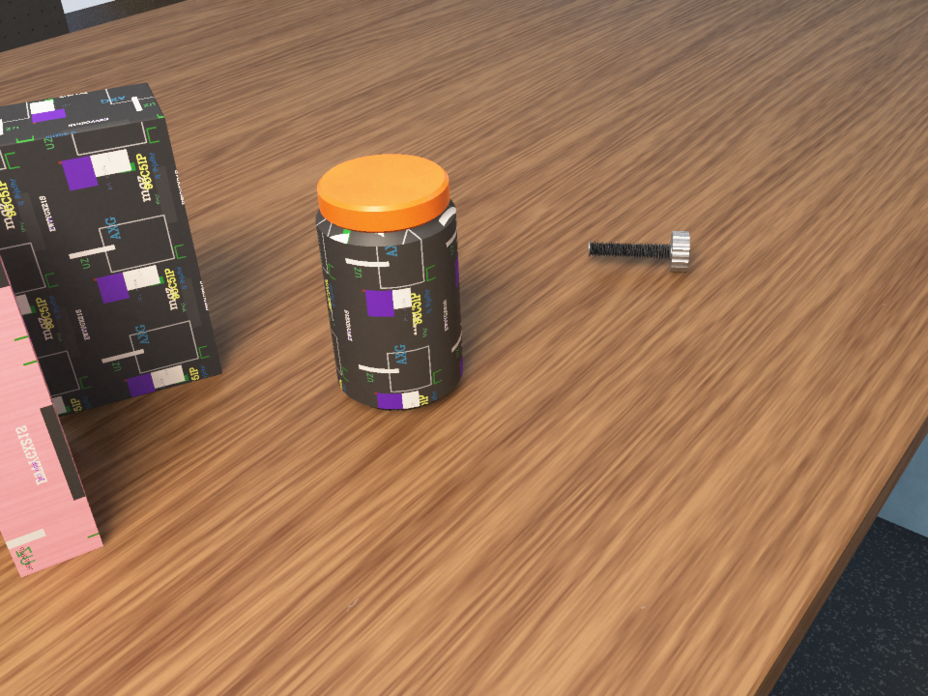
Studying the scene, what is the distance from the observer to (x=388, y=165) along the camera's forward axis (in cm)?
51.0

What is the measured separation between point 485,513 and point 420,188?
0.17m

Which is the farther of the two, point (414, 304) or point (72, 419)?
point (72, 419)

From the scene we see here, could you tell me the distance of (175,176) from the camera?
0.51 metres

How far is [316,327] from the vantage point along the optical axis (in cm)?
62.0

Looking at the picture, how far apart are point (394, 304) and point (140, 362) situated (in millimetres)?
167

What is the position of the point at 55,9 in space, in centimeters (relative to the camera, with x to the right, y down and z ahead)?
(-139.5, -115.8, 321.3)

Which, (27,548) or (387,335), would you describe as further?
(387,335)

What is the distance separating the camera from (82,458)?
51.9 centimetres

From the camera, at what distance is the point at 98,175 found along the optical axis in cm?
48.8

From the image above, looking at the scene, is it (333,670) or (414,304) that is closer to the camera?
(333,670)

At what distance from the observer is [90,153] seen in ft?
1.58

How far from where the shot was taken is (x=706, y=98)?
3.094 ft

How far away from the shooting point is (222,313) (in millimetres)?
639

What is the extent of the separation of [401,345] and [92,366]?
0.601ft

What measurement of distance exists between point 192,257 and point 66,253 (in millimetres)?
66

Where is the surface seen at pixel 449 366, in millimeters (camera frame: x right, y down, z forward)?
(-9, 11, 537)
